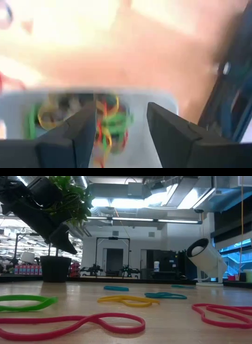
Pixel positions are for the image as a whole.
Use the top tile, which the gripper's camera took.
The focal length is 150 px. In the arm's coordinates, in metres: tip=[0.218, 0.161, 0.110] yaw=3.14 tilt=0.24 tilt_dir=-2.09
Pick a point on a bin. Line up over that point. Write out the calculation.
Bin: pixel (5, 112)
Going straight down, the gripper lands at: (105, 83)
Error right in the image ~ -0.115 m
Error up in the image ~ -0.020 m
Image right, in the arm's axes = (cos(yaw), sin(yaw)) = (cos(3.14), sin(3.14)) = (-1.000, 0.002)
Image up, in the arm's axes = (-sin(yaw), cos(yaw)) = (-0.002, -1.000)
Move = error right * image right + error up * image up = -0.115 * (-1.000, 0.002) + (-0.020) * (-0.002, -1.000) = (0.115, 0.020) m
Target = tip + move = (0.218, 0.161) + (0.115, 0.020) = (0.333, 0.181) m
Distance to move = sqrt(0.115**2 + 0.020**2) = 0.117 m
Lined up before the move (within 0.02 m)? 0.117 >= 0.02, so no
